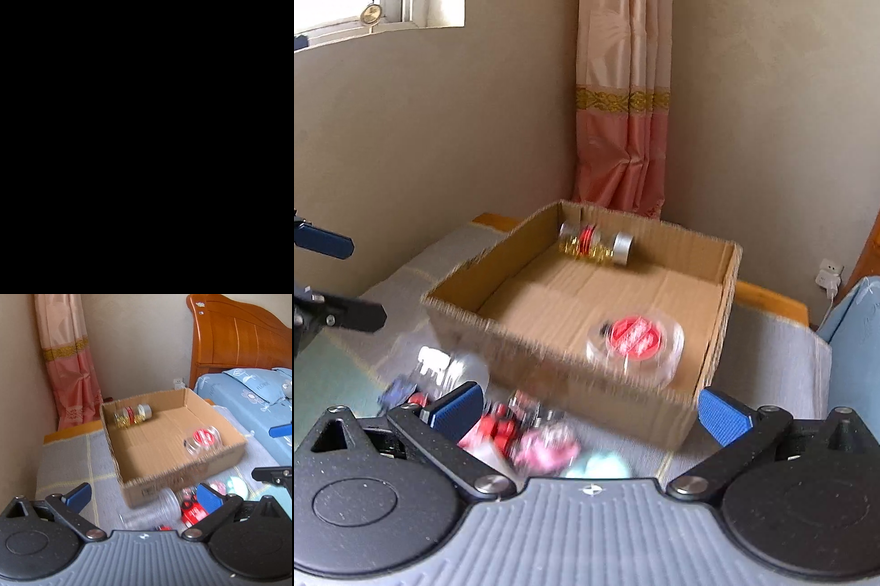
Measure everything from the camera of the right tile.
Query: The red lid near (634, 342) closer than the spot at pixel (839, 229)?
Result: Yes.
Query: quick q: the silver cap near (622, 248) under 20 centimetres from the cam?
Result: No.
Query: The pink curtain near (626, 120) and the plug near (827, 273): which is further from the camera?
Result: plug
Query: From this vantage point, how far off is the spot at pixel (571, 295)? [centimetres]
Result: 37.9
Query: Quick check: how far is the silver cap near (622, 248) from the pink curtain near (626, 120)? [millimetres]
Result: 486
